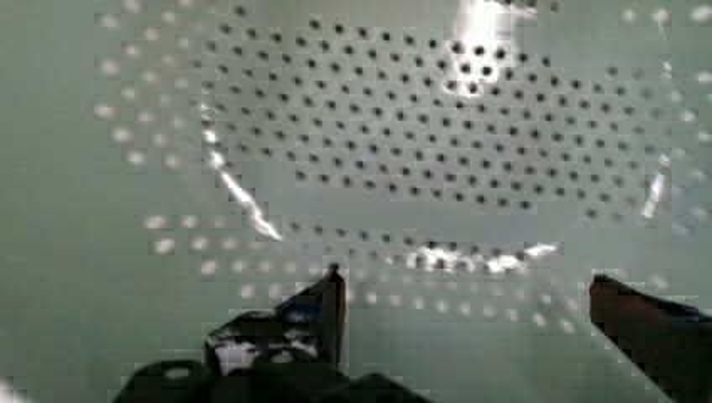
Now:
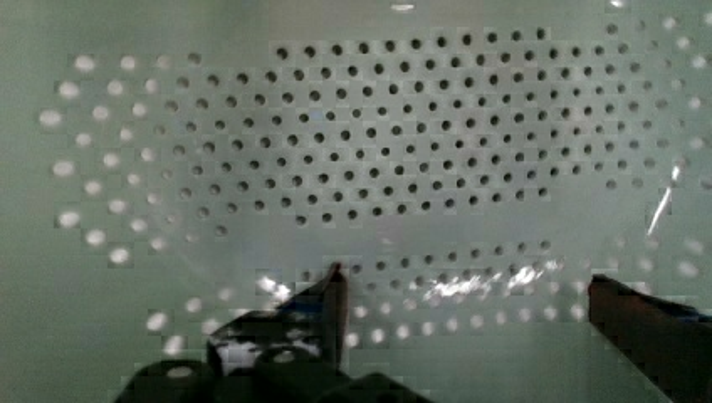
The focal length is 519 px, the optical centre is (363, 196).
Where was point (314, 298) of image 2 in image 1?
on the gripper
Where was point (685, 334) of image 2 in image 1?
on the gripper
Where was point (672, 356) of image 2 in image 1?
on the gripper
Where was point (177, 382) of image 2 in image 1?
on the gripper
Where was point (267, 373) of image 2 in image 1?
on the gripper
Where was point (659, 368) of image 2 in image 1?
on the gripper
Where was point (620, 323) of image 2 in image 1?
on the gripper
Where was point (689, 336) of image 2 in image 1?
on the gripper
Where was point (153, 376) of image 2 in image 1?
on the gripper
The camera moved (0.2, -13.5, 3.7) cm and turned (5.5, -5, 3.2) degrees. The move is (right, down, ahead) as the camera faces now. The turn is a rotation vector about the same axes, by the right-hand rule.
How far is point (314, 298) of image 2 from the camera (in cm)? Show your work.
In image 1: it moves with the camera, so can't triangulate
Depth by eye ≈ 13.6 cm
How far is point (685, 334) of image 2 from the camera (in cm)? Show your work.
In image 1: it moves with the camera, so can't triangulate
Depth by eye ≈ 12.2 cm
